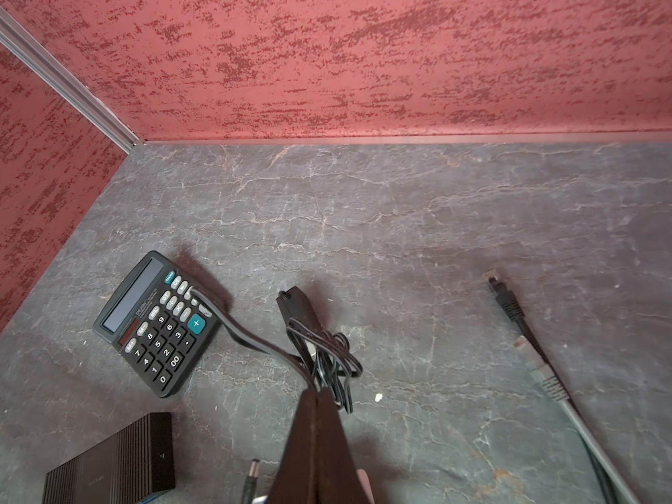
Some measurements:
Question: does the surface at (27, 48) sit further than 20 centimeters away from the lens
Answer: Yes

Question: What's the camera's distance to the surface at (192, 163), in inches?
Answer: About 20.0 inches

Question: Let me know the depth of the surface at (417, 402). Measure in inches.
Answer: About 9.7 inches

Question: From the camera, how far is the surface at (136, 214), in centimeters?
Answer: About 49.2 centimeters

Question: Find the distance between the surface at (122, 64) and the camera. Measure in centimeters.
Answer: About 44.9 centimeters

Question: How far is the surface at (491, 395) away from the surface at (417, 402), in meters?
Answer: About 0.056 meters

